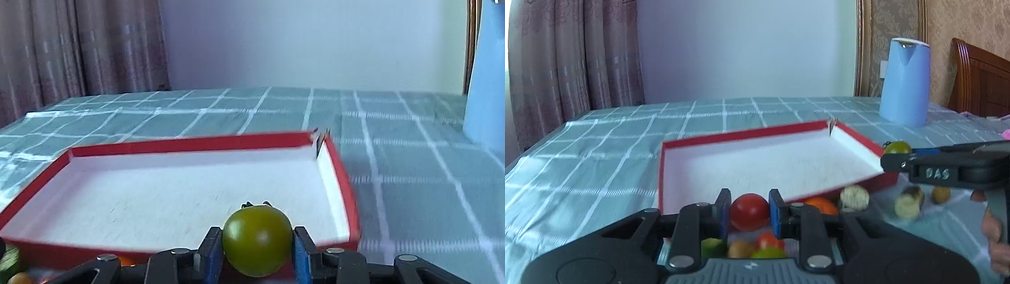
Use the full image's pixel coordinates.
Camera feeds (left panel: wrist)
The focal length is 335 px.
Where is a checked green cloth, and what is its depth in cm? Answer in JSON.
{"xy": [439, 170], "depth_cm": 35.1}
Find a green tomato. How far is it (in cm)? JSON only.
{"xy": [257, 239], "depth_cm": 13.0}
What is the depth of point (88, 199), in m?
0.33
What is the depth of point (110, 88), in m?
1.18
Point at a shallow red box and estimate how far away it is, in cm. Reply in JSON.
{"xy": [343, 180], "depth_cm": 28.7}
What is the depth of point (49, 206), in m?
0.32
